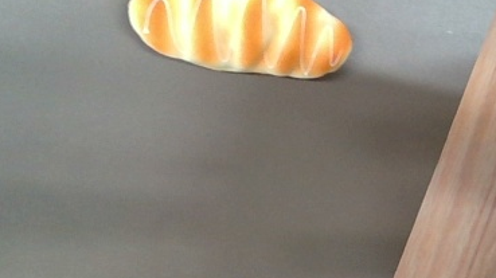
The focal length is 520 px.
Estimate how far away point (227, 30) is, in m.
0.300
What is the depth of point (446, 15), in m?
0.352
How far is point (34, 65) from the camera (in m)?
0.322
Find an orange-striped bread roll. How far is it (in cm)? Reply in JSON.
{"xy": [225, 18], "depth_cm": 29.7}
